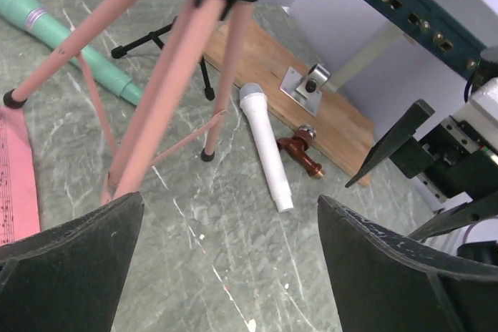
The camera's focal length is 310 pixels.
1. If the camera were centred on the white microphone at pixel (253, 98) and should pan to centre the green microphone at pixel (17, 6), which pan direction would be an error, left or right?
right
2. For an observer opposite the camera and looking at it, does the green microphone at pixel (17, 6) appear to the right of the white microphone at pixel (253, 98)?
yes
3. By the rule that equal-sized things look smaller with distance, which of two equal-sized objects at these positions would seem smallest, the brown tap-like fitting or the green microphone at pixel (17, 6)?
the brown tap-like fitting
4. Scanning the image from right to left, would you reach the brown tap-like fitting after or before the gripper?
before
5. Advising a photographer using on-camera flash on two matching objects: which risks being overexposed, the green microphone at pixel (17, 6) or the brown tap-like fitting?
the green microphone
